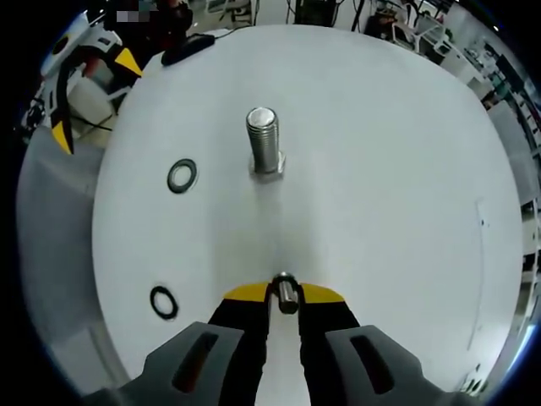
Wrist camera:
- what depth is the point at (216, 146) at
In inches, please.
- 6.3 in
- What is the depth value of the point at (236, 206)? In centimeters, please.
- 14.6 cm
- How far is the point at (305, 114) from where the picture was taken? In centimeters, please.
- 16.8 cm
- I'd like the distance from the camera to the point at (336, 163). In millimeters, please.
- 155 mm
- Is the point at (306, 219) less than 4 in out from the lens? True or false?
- false
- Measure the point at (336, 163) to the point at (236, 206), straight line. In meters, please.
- 0.097 m
